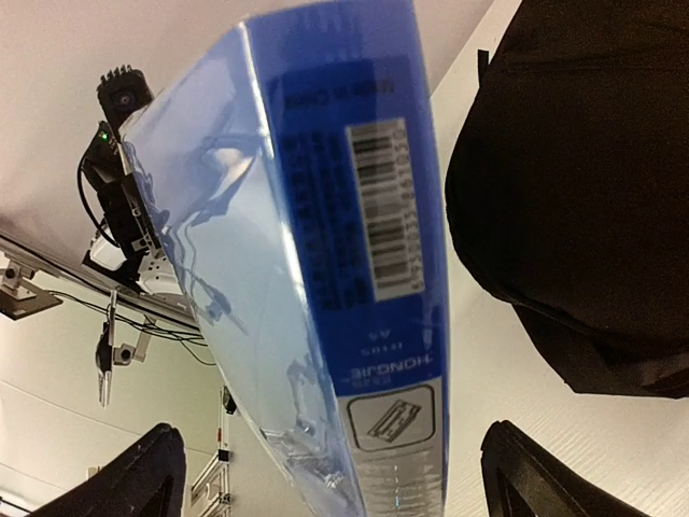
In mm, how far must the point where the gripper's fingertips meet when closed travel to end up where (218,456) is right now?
839

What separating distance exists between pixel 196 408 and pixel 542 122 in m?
1.715

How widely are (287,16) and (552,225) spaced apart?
219mm

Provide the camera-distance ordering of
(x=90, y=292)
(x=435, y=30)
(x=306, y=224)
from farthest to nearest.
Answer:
(x=90, y=292) > (x=435, y=30) > (x=306, y=224)

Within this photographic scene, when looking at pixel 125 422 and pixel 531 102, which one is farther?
pixel 125 422

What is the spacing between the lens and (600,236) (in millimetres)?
182

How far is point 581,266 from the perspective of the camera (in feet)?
0.615

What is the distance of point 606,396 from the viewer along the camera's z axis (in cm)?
21.4

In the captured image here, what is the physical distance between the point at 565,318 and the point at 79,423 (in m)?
2.070

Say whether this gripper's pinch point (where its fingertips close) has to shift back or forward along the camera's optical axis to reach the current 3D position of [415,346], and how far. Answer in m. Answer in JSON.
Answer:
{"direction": "back", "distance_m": 0.028}

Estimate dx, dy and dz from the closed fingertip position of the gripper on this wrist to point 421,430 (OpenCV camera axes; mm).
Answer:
(16, -14, -20)

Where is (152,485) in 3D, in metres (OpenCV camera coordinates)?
(-0.043, 0.052, 0.068)

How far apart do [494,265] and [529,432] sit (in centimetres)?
15.1

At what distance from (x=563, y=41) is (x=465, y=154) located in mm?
131

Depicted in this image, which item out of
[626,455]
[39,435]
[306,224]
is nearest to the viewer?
[306,224]

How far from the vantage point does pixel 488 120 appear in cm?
28.1

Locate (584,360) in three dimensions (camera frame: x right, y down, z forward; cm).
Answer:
(14.3, 5.8, 17.6)

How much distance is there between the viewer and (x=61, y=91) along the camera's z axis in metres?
0.497

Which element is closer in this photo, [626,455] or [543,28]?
[626,455]

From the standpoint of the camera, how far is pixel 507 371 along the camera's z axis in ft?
1.004

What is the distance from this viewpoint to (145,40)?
0.504 m

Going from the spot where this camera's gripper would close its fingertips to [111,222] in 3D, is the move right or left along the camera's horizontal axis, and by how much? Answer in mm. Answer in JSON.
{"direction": "left", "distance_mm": 176}

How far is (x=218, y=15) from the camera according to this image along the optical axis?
51.7cm

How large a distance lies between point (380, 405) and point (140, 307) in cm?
83.1

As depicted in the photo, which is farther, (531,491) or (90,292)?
(90,292)

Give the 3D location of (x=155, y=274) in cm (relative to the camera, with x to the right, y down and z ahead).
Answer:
(-29.7, 2.4, 56.1)

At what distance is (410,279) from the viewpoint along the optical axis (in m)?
0.062
